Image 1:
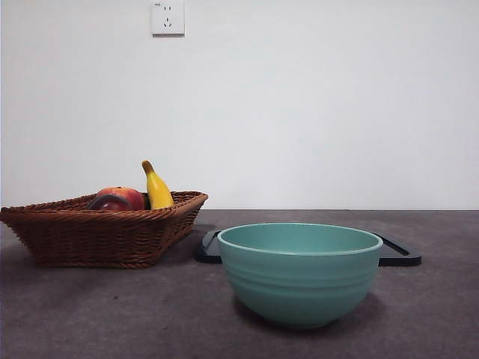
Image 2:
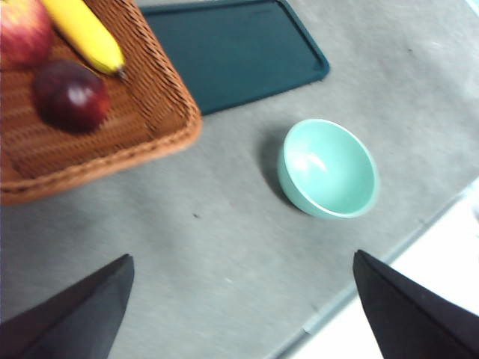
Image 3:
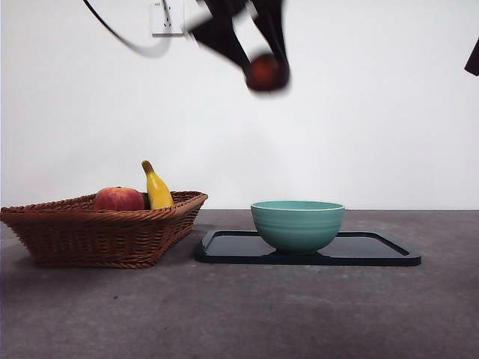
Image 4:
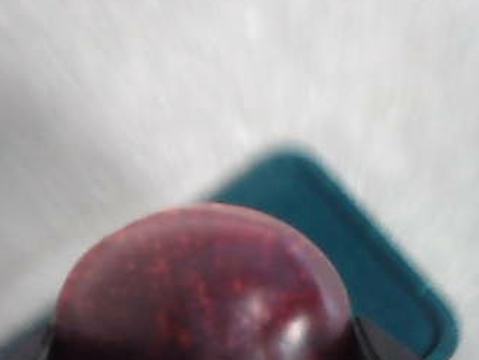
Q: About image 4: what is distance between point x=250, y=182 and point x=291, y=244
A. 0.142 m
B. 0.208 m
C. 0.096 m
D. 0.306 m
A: D
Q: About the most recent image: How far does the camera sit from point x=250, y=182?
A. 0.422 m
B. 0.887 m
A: A
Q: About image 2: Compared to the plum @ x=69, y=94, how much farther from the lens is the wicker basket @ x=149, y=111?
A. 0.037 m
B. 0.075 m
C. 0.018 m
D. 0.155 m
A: B
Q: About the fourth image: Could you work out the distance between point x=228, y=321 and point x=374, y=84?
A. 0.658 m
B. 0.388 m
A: B
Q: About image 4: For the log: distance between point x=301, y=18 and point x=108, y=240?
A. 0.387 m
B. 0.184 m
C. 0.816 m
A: A
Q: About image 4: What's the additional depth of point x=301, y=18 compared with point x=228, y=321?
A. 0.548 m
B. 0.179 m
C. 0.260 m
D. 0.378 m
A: D
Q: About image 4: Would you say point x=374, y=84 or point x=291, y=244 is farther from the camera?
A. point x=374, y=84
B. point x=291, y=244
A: A
